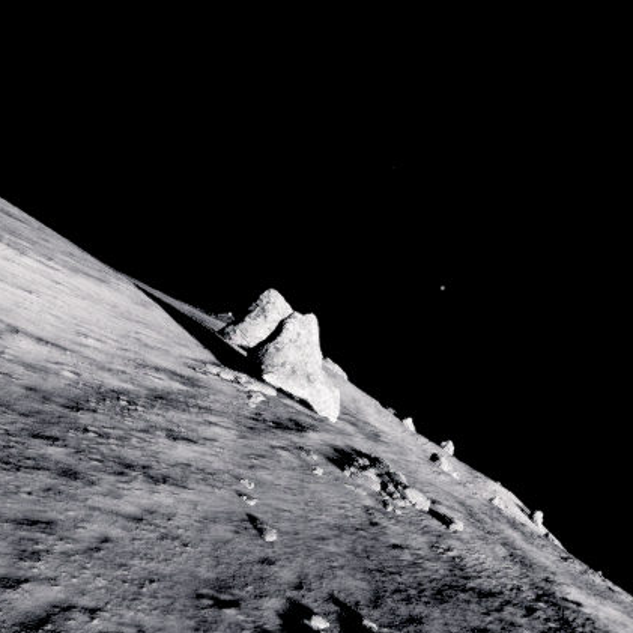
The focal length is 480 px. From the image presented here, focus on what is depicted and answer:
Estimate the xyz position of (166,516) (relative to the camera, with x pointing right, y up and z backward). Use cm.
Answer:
(-377, -510, -1181)

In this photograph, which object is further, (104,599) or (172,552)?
(172,552)

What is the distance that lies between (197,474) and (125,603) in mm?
6808

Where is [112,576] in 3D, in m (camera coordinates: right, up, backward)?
(-3.84, -4.94, -8.75)

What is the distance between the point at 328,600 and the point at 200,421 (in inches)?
407

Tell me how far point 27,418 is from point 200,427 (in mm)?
6845

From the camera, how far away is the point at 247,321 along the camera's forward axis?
43.5 m

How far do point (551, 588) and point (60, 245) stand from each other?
39.4 meters

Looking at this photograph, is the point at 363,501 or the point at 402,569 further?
the point at 363,501

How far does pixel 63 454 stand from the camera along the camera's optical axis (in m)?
12.5

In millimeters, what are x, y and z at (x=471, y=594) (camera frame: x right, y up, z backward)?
(5099, -9189, -14791)

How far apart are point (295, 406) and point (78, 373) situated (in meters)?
14.3

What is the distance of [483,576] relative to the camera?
55.1 feet

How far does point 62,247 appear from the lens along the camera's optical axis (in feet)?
126

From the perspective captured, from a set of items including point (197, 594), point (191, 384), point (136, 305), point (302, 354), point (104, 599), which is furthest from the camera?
point (136, 305)

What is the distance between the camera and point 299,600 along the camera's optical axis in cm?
1056

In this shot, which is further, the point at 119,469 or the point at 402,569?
the point at 402,569

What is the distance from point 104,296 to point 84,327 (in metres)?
7.77

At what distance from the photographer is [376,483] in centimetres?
2132

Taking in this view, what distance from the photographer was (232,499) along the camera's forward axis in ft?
47.0

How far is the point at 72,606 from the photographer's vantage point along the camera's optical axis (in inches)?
300

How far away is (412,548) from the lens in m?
16.6

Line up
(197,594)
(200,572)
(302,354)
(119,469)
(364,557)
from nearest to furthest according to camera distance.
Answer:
1. (197,594)
2. (200,572)
3. (119,469)
4. (364,557)
5. (302,354)
